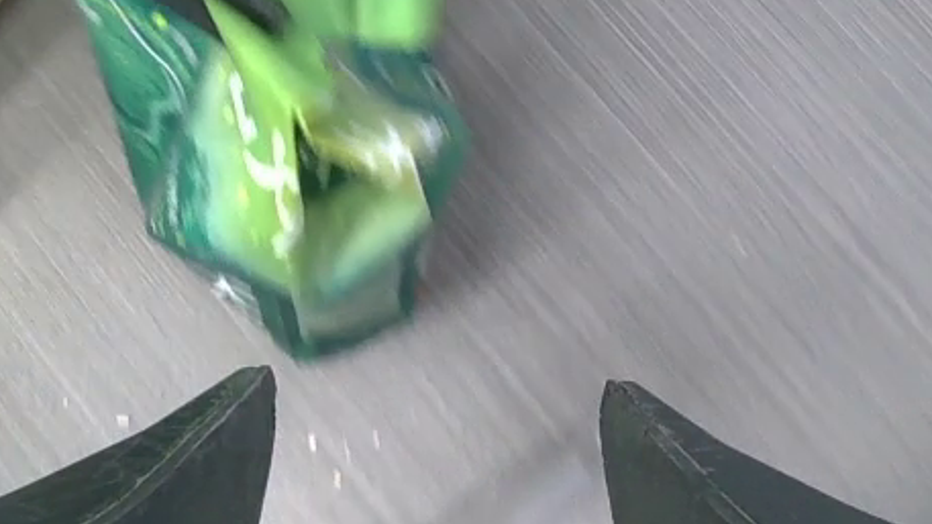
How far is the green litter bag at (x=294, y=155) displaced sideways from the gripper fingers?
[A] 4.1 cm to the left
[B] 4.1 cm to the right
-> [A] 4.1 cm to the left
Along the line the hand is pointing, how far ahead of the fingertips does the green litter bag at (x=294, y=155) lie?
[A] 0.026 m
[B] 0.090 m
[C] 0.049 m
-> [B] 0.090 m
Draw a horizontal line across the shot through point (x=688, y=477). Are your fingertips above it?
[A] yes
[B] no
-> [A] yes
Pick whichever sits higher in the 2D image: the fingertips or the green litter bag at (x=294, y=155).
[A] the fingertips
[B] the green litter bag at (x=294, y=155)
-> [B] the green litter bag at (x=294, y=155)
